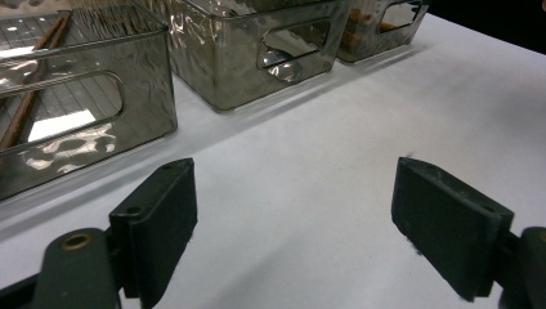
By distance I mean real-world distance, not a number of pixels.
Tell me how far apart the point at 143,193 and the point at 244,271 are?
0.086 metres

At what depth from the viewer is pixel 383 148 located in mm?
223

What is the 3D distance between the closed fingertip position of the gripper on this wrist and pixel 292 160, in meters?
0.089

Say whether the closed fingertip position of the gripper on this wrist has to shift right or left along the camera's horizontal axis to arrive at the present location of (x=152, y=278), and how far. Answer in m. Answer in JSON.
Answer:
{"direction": "left", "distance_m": 0.040}

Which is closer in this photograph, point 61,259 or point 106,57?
point 61,259

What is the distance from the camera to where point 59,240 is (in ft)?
0.202

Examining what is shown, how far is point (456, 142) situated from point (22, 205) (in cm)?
31.4

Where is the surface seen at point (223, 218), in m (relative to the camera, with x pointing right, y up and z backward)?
(-0.028, -0.037, -0.161)

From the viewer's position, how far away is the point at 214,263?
5.61 inches

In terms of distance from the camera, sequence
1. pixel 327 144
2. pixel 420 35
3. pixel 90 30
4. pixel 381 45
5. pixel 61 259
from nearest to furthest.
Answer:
pixel 61 259
pixel 327 144
pixel 90 30
pixel 381 45
pixel 420 35

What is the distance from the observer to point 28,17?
0.986 ft

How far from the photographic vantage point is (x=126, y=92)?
159 mm

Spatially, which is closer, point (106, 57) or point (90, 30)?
point (106, 57)

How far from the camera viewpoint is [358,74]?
307mm

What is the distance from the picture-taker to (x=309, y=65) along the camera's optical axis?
0.873 feet

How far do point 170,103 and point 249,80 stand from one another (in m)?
0.065

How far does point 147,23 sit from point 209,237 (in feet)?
0.442

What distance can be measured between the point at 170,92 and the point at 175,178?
0.382 feet

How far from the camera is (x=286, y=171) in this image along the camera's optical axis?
192mm

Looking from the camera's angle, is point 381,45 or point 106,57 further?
point 381,45

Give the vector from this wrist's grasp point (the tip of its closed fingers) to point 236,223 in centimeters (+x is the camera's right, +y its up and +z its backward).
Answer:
(-3.1, -3.3, -4.8)

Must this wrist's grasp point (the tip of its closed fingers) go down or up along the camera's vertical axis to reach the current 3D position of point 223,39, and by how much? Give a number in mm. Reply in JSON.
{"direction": "up", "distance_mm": 82}

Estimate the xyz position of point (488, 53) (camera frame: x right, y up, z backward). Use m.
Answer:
(0.318, 0.148, -0.405)

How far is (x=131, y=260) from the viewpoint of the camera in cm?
6.5

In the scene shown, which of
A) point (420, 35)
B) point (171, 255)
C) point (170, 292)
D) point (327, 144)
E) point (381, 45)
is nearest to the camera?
point (171, 255)

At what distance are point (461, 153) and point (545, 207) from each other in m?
0.063

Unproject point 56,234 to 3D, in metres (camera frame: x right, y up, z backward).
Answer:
(-0.112, -0.042, -0.143)
